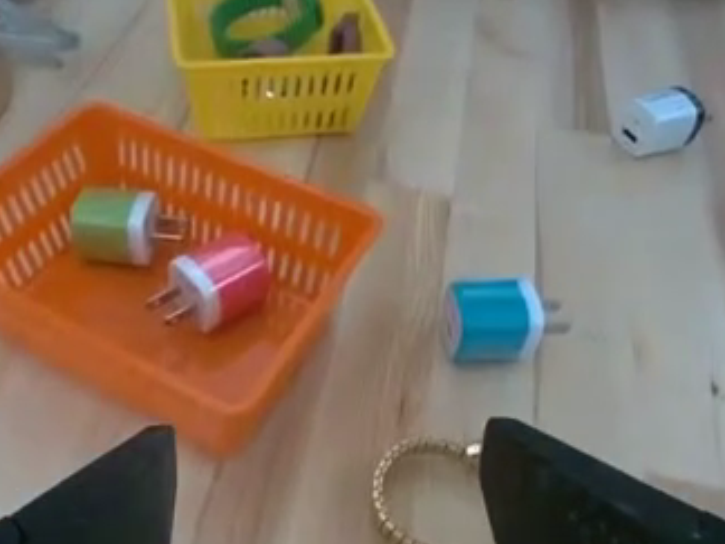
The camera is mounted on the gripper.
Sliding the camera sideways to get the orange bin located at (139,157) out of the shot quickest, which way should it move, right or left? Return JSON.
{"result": "right"}
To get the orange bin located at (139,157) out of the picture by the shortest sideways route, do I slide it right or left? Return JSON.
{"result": "left"}
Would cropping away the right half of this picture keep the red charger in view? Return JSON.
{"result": "yes"}
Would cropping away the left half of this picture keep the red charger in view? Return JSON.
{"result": "no"}
